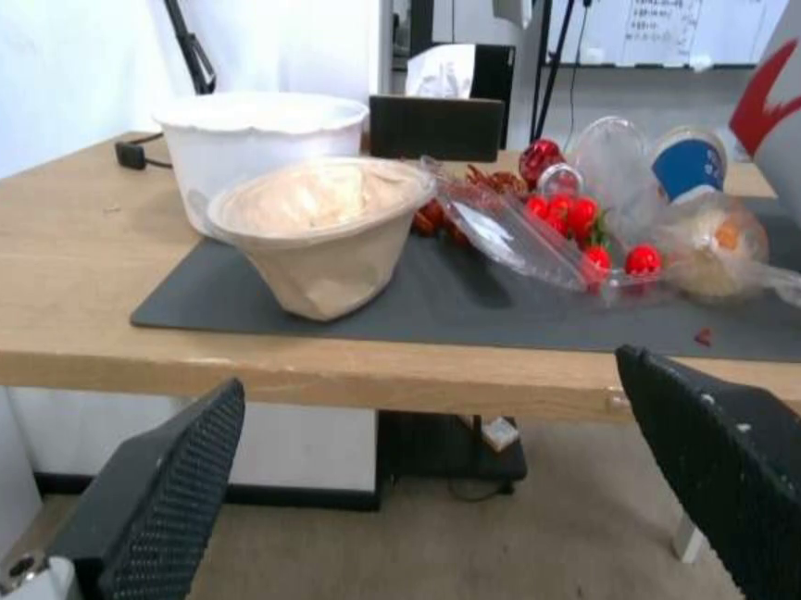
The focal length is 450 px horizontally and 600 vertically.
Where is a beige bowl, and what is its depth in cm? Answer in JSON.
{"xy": [335, 200], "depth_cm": 39.4}
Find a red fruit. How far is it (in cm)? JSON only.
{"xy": [644, 260], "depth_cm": 37.0}
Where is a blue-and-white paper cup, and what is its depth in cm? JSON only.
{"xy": [691, 154], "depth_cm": 47.1}
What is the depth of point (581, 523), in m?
1.162
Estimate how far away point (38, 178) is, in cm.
58.5
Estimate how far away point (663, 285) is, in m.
0.366
